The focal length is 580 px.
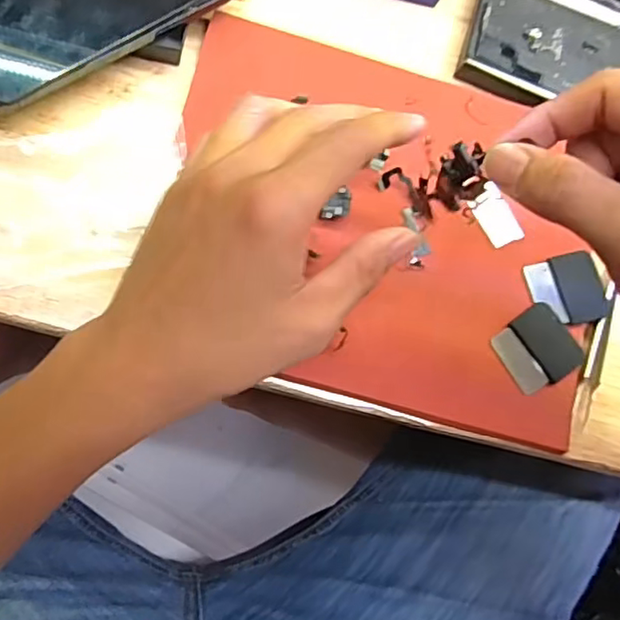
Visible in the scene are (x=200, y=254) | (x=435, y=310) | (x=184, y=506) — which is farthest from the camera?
(x=184, y=506)

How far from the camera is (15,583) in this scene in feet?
1.252

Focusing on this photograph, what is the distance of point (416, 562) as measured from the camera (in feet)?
1.561

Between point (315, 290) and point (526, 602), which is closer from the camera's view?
point (315, 290)

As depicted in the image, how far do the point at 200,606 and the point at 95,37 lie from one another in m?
0.393

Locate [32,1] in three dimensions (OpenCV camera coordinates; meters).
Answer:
(-0.144, -0.160, 0.279)

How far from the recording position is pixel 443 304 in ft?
1.111

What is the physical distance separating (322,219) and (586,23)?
23.0 cm

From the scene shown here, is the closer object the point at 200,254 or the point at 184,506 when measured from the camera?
the point at 200,254

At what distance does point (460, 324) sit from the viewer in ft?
1.114

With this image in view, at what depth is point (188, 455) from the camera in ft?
3.161

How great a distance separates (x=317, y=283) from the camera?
0.728ft

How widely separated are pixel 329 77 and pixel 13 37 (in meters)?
0.173

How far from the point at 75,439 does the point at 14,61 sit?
196mm

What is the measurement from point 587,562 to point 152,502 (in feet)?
2.181

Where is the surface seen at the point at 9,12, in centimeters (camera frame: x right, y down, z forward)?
(-15.4, -15.3, 27.4)

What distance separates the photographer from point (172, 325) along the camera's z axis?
7.86 inches

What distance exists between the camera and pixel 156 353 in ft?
0.657

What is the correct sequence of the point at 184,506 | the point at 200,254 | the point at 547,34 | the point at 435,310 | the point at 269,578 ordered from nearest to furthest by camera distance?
1. the point at 200,254
2. the point at 435,310
3. the point at 547,34
4. the point at 269,578
5. the point at 184,506

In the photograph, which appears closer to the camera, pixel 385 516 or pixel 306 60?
pixel 306 60

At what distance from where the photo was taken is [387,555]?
1.574 feet

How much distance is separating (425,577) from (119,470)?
0.601 meters

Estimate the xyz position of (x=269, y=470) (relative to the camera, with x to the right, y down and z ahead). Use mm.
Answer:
(-75, 269, 984)
